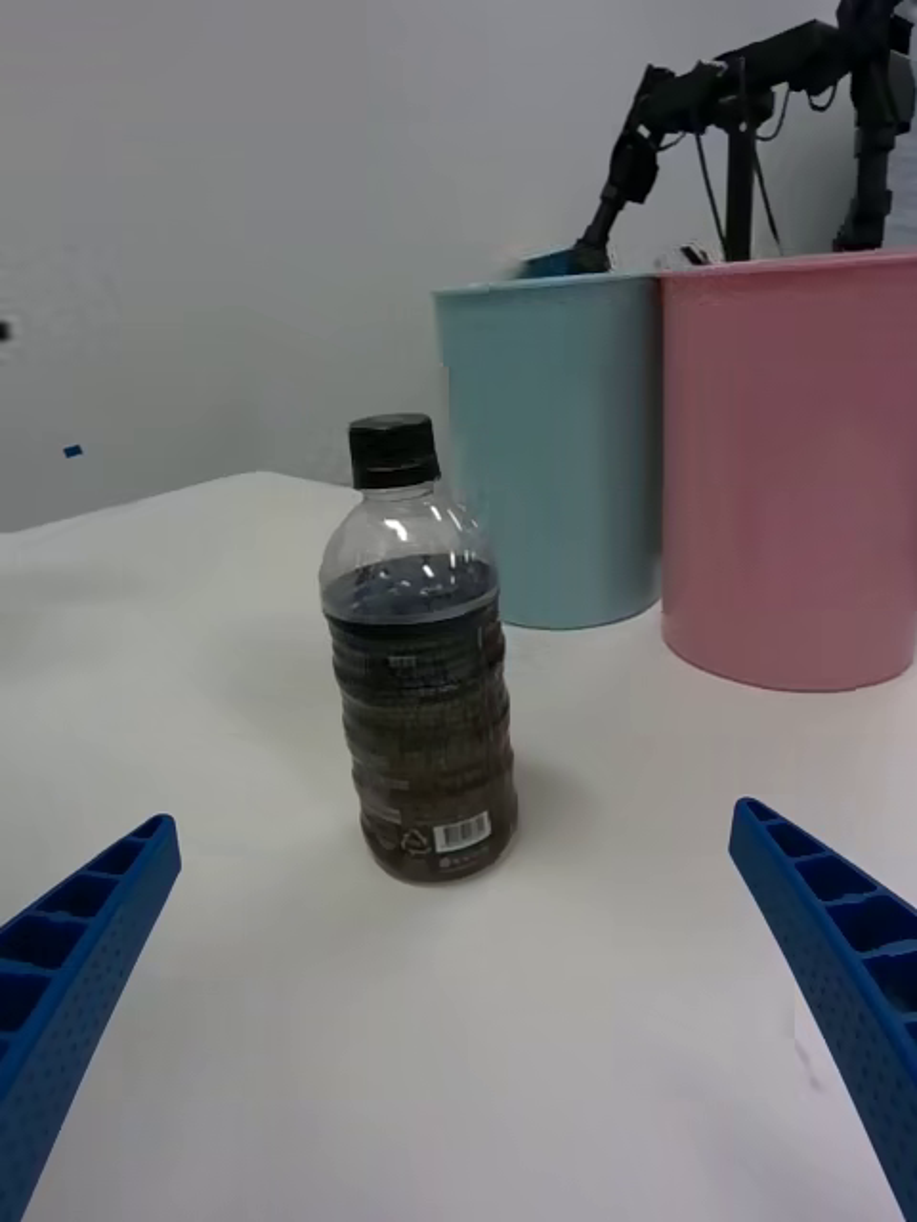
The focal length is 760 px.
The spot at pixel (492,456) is 119 millimetres above the table.
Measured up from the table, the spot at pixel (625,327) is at 192 millimetres.
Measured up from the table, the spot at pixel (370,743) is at 67 millimetres.
